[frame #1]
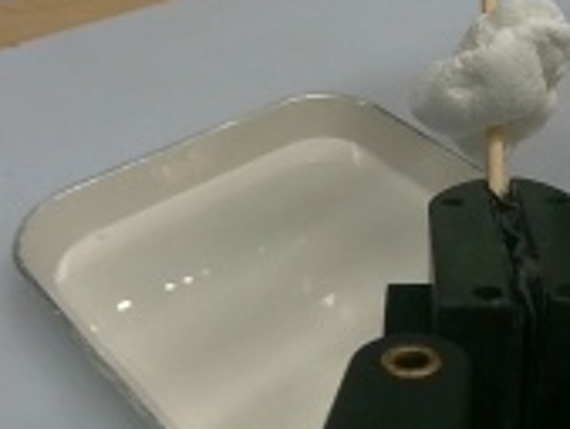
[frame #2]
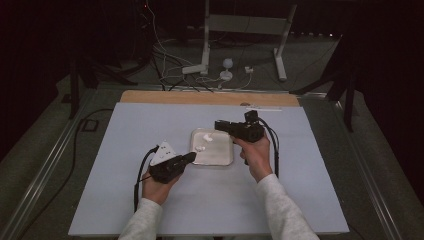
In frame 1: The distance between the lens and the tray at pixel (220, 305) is 250 millimetres.
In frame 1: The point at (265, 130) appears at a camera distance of 309 millimetres.
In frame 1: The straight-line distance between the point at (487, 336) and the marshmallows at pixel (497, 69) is 66 millimetres.
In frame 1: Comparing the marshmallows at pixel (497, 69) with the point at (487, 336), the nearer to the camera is the point at (487, 336).
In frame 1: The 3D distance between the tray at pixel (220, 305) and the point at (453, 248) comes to 166 millimetres.
